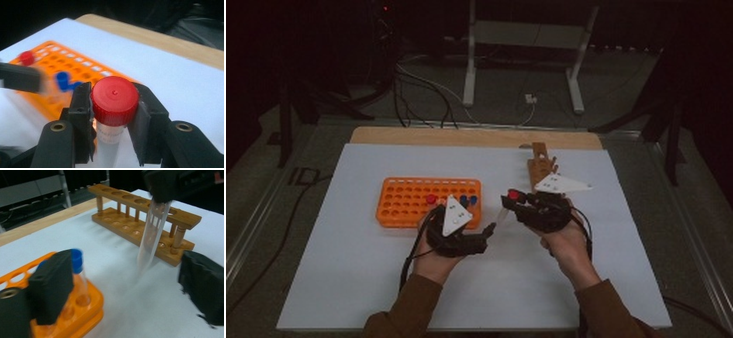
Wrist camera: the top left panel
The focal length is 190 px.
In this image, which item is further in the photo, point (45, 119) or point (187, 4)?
point (187, 4)

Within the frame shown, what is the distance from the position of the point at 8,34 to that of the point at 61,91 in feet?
3.166

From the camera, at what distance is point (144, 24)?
159.2cm

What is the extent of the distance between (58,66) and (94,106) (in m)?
0.264

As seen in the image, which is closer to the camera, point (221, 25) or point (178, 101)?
point (178, 101)

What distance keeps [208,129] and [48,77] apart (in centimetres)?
25.4

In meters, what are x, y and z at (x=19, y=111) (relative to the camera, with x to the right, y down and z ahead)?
(-0.163, 0.048, 0.311)

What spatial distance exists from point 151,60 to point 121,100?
0.333 metres

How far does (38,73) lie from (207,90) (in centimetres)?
28.1

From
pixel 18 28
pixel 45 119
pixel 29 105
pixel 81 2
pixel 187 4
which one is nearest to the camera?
pixel 45 119

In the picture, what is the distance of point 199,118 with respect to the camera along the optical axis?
0.287 m

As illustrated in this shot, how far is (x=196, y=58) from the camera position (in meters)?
0.427

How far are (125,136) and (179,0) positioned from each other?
1.747m

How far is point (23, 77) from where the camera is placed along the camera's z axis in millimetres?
155

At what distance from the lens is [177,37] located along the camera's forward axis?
1.650 meters

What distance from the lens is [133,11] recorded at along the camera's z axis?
5.078 feet

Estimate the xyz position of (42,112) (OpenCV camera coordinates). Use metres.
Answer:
(-0.110, 0.046, 0.284)

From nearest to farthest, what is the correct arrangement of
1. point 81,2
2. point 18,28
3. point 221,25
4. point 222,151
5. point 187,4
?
point 222,151 → point 18,28 → point 81,2 → point 221,25 → point 187,4

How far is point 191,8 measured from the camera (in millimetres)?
1975

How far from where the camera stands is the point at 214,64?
0.409m

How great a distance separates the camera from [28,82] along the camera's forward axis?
15.9 cm

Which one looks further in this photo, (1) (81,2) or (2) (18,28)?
(1) (81,2)

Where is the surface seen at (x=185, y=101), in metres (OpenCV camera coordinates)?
(0.117, 0.029, 0.312)
